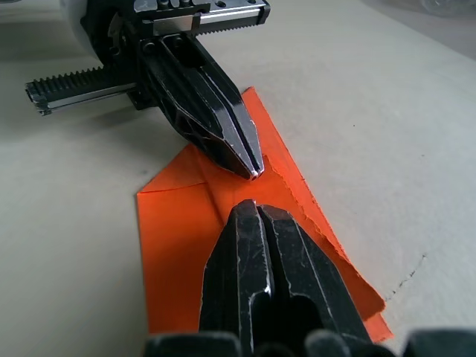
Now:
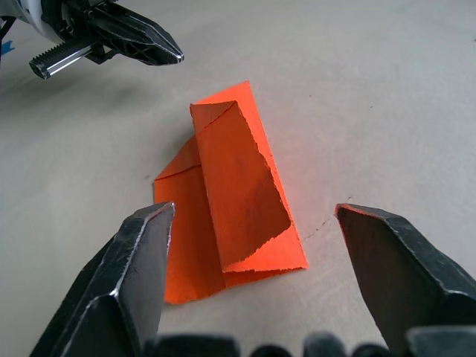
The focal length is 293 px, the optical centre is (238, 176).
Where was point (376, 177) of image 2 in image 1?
[442, 230]
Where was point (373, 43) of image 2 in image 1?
[407, 85]
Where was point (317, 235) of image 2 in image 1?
[387, 295]
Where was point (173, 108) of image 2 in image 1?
hidden
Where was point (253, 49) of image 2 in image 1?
[276, 50]
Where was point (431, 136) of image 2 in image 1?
out of view
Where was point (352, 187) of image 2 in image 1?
[416, 237]
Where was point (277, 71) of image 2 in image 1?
[307, 81]
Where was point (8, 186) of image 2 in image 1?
out of view
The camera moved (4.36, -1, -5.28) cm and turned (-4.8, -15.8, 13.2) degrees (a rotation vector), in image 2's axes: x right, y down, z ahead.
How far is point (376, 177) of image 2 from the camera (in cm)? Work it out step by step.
Match in image 1: (442, 230)
Lens distortion: small
With the camera's turn undone = (442, 230) rotated by (4.8, 15.8, -13.2) degrees = (600, 144)
Parallax in x = 600 - 376 = 224 px
Pixels from centre = 600 - 238 = 362 px
Depth = (focal length × move right - pixels from centre × move ahead) / parallax = (293 × 4.36 - 362 × (-5.28)) / 224 = (1277.48 - (-1911.36)) / 224 = 3188.84 / 224 = 14.2 cm
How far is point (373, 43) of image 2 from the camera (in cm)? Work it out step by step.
Match in image 1: (407, 85)
Lens distortion: small
With the camera's turn undone = (407, 85) rotated by (4.8, 15.8, -13.2) degrees = (510, -25)
Parallax in x = 510 - 373 = 137 px
Pixels from centre = 510 - 238 = 272 px
Depth = (focal length × move right - pixels from centre × move ahead) / parallax = (293 × 4.36 - 272 × (-5.28)) / 137 = (1277.48 - (-1436.16)) / 137 = 2713.64 / 137 = 19.8 cm
